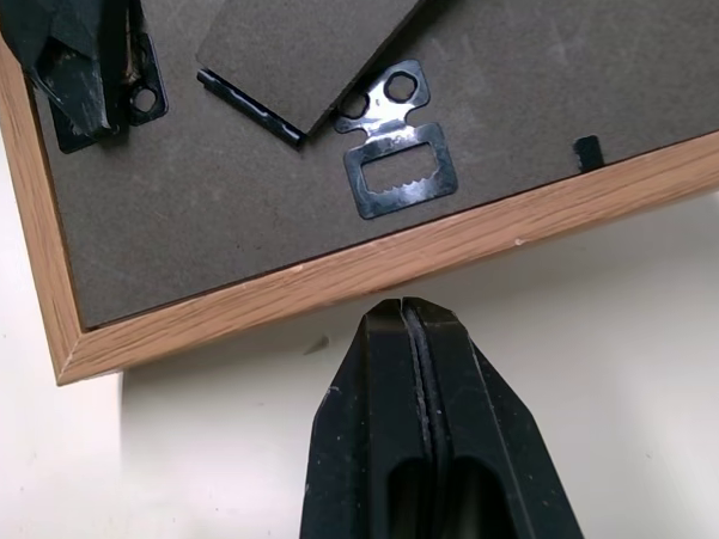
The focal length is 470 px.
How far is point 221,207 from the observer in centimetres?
11.1

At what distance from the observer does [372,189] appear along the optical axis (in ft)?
0.35

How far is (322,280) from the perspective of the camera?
10.3 cm

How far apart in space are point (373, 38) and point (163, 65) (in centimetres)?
5.2

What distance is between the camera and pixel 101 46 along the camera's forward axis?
0.10 m

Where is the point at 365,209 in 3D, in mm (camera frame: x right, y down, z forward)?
(1, -13, 105)

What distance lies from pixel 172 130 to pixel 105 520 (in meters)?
0.11

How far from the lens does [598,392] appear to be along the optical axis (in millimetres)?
125

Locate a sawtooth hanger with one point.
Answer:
(397,176)

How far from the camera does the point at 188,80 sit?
112 mm

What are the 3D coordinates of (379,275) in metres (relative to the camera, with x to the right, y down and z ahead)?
(0.004, 0.001, 0.102)

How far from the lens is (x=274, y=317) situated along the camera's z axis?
10.4cm

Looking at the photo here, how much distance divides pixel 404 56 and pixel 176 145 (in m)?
0.06

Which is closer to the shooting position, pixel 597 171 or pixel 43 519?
pixel 597 171

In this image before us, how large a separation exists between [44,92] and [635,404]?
168mm

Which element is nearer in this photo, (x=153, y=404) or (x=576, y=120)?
(x=576, y=120)

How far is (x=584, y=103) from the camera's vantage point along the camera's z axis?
10.0 cm

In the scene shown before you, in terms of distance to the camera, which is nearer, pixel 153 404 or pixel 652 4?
pixel 652 4

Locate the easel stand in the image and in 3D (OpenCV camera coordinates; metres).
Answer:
(299, 46), at (-0.014, -0.051, 0.106)
